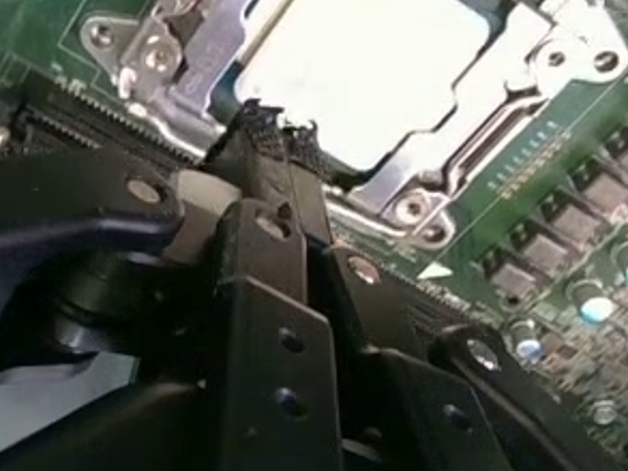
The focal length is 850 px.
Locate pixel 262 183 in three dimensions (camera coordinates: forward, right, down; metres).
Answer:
(0.136, -0.008, -0.008)

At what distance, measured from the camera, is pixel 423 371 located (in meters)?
0.103

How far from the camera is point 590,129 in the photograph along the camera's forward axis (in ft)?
0.661

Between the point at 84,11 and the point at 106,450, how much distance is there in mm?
126

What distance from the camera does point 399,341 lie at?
0.113 metres

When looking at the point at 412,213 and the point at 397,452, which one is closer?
the point at 397,452

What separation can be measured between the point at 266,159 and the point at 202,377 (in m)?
0.063

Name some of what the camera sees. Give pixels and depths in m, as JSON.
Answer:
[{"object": "cpu cover", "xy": [554, 88], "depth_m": 0.189}]

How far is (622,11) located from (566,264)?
0.067 m

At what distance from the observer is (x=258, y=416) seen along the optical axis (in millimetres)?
79

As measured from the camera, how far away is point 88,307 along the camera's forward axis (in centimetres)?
10.4

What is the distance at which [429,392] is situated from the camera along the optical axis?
0.322 ft

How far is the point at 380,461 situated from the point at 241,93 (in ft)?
0.349

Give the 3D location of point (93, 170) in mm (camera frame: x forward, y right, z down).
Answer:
(105, -28, -8)

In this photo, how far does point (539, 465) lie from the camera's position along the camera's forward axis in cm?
10.7

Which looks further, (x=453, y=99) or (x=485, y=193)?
(x=485, y=193)

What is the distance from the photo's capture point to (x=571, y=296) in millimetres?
229
